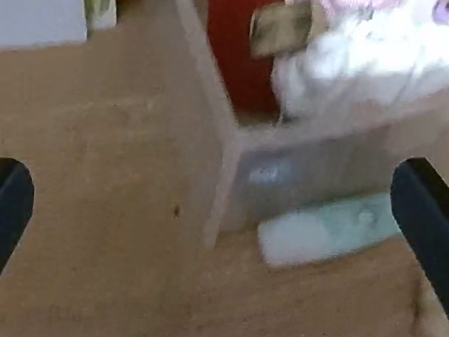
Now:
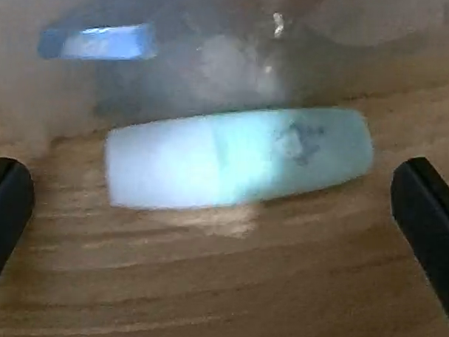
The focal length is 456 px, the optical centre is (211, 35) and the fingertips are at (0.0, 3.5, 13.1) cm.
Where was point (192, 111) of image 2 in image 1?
[298, 206]
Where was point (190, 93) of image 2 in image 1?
[303, 194]
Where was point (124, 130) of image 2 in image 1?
[269, 223]
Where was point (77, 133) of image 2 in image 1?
[233, 229]
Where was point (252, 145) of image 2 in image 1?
[345, 221]
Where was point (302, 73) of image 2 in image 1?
[361, 175]
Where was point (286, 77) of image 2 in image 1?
[352, 178]
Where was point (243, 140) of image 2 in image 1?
[337, 219]
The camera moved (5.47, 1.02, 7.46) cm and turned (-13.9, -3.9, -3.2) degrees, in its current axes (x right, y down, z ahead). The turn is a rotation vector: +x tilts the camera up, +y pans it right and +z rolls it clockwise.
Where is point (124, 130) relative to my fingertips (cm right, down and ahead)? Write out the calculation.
Same point in image 1: (269, 223)
Lens distortion: noticeable, but triangulation still works here
Corrected for the turn = (269, 223) rotated by (13.9, 3.9, 3.2) degrees = (289, 108)
Disparity in x = 289 - 124 = 165 px
Pixels from centre = 289 - 211 = 78 px
Depth = (focal length * move right - pixels from centre * move ahead) / disparity = (456 * 5.47 - 78 * 7.46) / 165 = (2494.32 - 581.88) / 165 = 1912.44 / 165 = 11.6 cm
Right of the camera = (x - centre x) * depth / focal length = (124 - 211) * 11.6 / 456 = -2.2 cm
Down from the camera = (y - centre y) * depth / focal length = (130 - 35) * 11.6 / 456 = 2.4 cm
From the fingertips = (right, down, depth) - fingertips = (-2.2, 2.4, 11.6) - (0.0, 3.5, 13.1) = (-2.2, -1.1, -1.5) cm
Between the fingers? maybe
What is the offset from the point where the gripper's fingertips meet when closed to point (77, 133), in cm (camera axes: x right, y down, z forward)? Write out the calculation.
Same point in image 1: (233, 229)
Lens distortion: noticeable, but triangulation still works here
Corrected for the turn = (233, 229) rotated by (13.9, 3.9, 3.2) degrees = (255, 111)
Disparity in x = 255 - 77 = 178 px
Pixels from centre = 255 - 211 = 44 px
Depth = (focal length * move right - pixels from centre * move ahead) / disparity = (456 * 5.47 - 44 * 7.46) / 178 = (2494.32 - 328.24) / 178 = 2166.08 / 178 = 12.2 cm
Right of the camera ≈ -3.8 cm
Down from the camera ≈ 2.7 cm
From the fingertips = (right, down, depth) - fingertips = (-3.8, 2.7, 12.2) - (0.0, 3.5, 13.1) = (-3.8, -0.8, -0.9) cm
Between the fingers? maybe
